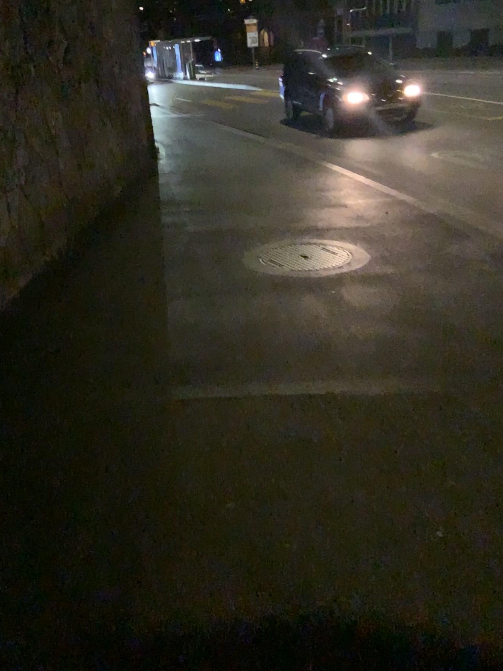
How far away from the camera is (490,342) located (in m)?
3.31

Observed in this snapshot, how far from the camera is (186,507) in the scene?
219 centimetres

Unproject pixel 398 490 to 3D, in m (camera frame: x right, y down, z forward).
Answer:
(0.52, 0.55, 2.24)

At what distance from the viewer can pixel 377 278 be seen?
4.30 metres

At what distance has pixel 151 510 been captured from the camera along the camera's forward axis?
2186 mm

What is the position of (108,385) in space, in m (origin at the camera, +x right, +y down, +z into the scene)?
(-0.71, 0.25, 3.05)

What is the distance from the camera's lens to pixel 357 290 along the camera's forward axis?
4104 mm

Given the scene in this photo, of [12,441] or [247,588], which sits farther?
[12,441]

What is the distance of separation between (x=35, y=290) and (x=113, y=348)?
132 cm

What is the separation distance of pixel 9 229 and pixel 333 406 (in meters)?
2.74

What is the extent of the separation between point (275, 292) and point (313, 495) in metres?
2.07

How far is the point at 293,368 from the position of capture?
3.16 m

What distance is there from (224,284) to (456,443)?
7.35 feet

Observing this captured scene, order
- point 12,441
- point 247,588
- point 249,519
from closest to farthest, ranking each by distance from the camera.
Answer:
point 247,588 < point 249,519 < point 12,441

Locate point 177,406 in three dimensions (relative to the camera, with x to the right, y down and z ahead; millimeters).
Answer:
(-342, 326, 2861)

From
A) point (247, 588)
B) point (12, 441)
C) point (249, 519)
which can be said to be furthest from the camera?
point (12, 441)

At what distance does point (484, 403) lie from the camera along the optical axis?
2.76 m

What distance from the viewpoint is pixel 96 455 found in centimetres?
250

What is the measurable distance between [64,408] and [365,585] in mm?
1618

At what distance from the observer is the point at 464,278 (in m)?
4.22

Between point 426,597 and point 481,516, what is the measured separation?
44 cm

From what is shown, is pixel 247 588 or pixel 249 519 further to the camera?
pixel 249 519

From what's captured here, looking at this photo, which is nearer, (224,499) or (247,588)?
(247,588)
